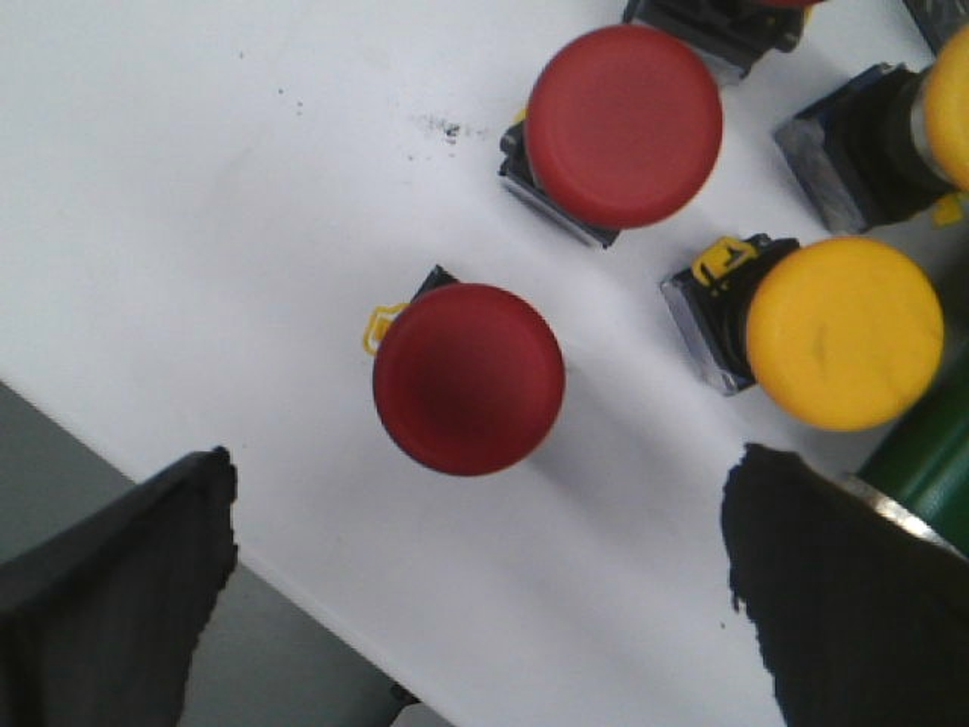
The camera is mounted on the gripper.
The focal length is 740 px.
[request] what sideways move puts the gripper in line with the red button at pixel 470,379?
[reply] Left by 0.1in.
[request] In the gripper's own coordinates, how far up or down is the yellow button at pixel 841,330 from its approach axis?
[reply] Up by 0.8in.
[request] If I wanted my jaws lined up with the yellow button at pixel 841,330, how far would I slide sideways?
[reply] Right by 2.8in.
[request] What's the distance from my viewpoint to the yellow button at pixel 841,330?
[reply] Approx. 5.8in.
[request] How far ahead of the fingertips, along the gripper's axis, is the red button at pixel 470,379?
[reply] Approx. 1.4in.
